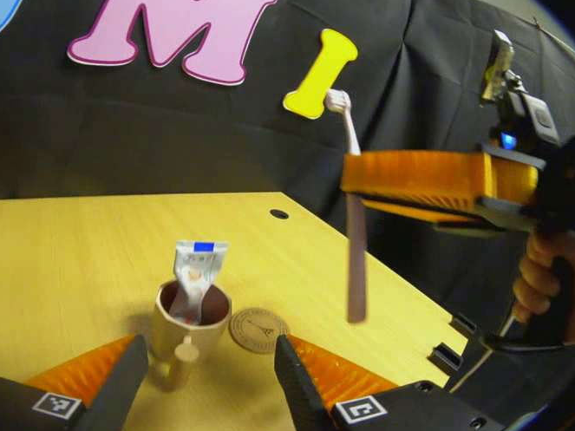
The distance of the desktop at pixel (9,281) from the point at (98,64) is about 406 millimetres.
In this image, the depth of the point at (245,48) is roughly 463 millimetres.
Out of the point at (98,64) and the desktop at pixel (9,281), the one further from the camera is the point at (98,64).
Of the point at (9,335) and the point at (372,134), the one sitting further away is the point at (372,134).
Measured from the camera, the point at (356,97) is 797 millimetres away.
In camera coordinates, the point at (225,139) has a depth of 593 millimetres.
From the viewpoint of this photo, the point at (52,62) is 251 millimetres away.
